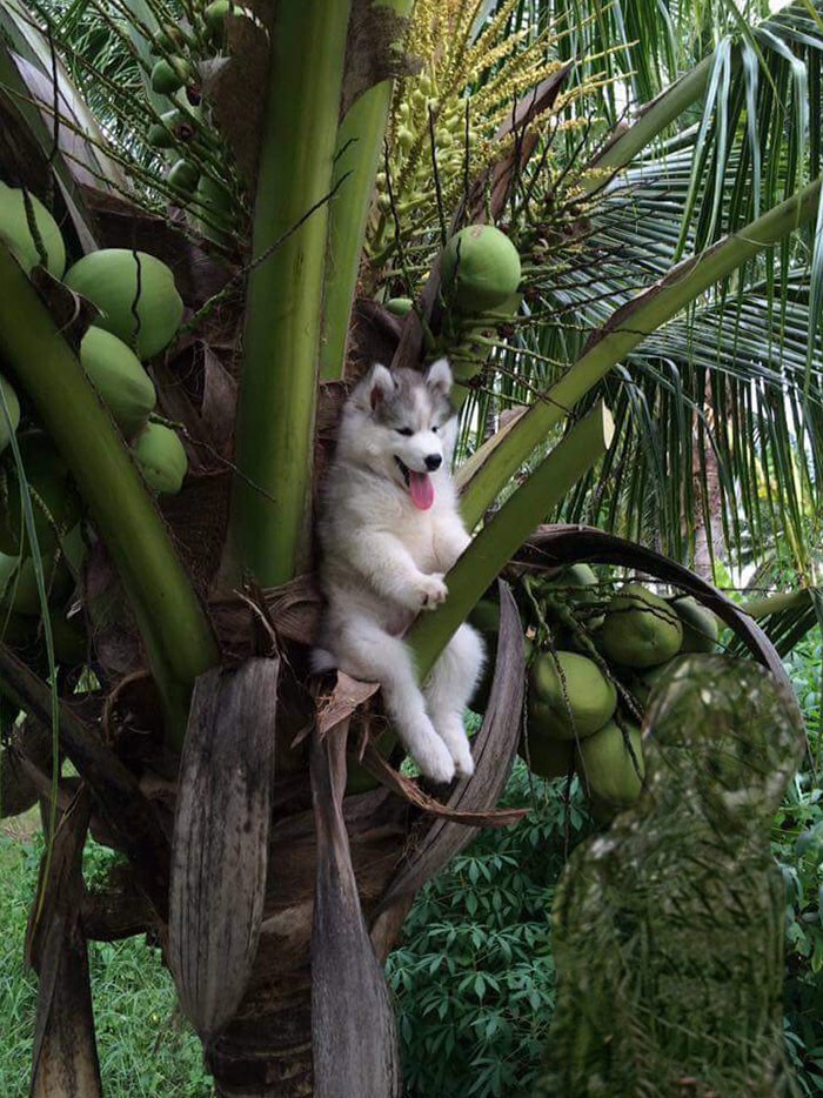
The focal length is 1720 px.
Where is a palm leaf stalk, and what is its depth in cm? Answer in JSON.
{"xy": [510, 531], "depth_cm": 213.9}
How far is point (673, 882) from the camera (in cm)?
129.9
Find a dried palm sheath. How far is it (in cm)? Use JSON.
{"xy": [221, 839], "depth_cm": 203.1}
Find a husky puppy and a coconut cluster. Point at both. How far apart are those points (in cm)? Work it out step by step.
Husky puppy: pixel (399, 556), depth ≈ 237.4 cm
Coconut cluster: pixel (595, 673), depth ≈ 242.9 cm
Gap in the image plane ≈ 32.2 cm
Depth gap = 242.9 - 237.4 = 5.5 cm
Straight-line distance = √(gap in the image plane² + depth gap²) = √(32.2² + 5.5²) = 32.7 cm
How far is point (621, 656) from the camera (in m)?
2.485
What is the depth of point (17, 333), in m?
1.896
